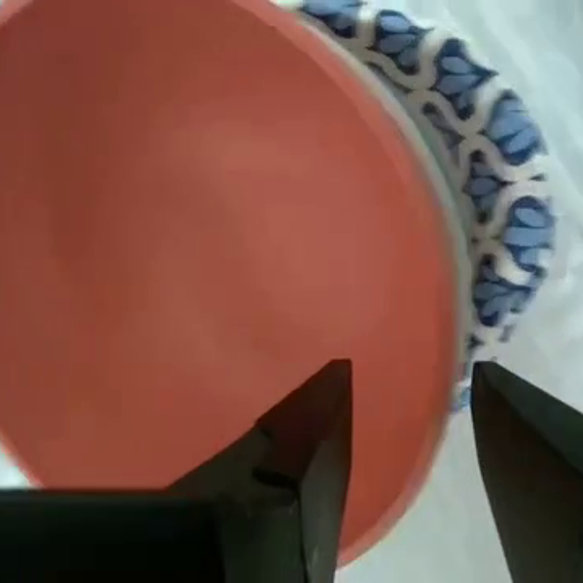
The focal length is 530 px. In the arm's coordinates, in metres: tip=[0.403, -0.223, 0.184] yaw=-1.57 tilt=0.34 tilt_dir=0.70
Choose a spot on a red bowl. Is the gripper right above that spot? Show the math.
Red bowl: at (187, 243)
Going straight down, the gripper lands at: (449, 303)
Gap right in the image ≈ -0.087 m
Gap up in the image ≈ 0.028 m
Image right, in the arm's axes = (cos(yaw), sin(yaw)) = (cos(-1.57), sin(-1.57)) = (0.001, -1.000)
Image up, in the arm's axes = (-sin(yaw), cos(yaw)) = (1.000, 0.001)
Move = gap right × image right + gap up × image up = -0.087 × (0.001, -1.000) + 0.028 × (1.000, 0.001) = (0.028, 0.087) m
New position = tip + move = (0.403, -0.223) + (0.028, 0.087) = (0.431, -0.136) m
Distance to move = √(0.028² + 0.087²) = 0.091 m
Lined up (within 0.02 m)? 0.091 ≥ 0.02, so no
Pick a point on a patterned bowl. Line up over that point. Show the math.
Patterned bowl: at (468, 110)
Going straight down, the gripper lands at: (449, 303)
Gap right in the image ≈ 0.009 m
Gap up in the image ≈ 0.076 m
Image right, in the arm's axes = (cos(yaw), sin(yaw)) = (cos(-1.57), sin(-1.57)) = (0.001, -1.000)
Image up, in the arm's axes = (-sin(yaw), cos(yaw)) = (1.000, 0.001)
Move = gap right × image right + gap up × image up = 0.009 × (0.001, -1.000) + 0.076 × (1.000, 0.001) = (0.076, -0.009) m
New position = tip + move = (0.403, -0.223) + (0.076, -0.009) = (0.479, -0.232) m
Distance to move = √(0.076² + (-0.009)²) = 0.077 m
Already lined up (within 0.02 m)? 0.077 ≥ 0.02, so no
